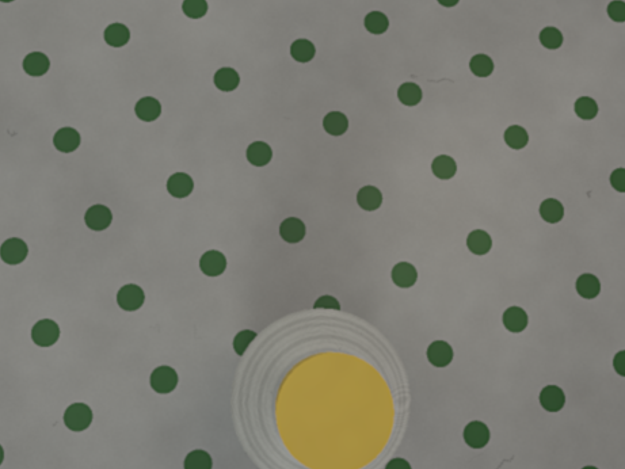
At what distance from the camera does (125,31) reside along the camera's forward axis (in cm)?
29.1

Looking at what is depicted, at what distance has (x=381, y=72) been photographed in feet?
0.98

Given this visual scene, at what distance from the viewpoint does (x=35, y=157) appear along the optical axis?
0.908ft

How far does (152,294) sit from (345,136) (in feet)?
0.38

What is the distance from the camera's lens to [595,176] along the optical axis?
297 millimetres

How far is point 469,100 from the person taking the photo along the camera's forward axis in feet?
0.98

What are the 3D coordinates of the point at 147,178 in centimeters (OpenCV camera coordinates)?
(-7.7, -2.6, 27.9)

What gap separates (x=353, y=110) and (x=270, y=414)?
0.562 ft

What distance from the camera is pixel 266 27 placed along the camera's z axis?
0.30 metres

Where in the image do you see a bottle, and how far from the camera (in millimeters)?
(320, 400), 150 millimeters

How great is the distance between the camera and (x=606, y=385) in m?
0.28

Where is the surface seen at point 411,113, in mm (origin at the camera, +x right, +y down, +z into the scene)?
(48, -59, 295)

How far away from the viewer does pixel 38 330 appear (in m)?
0.26
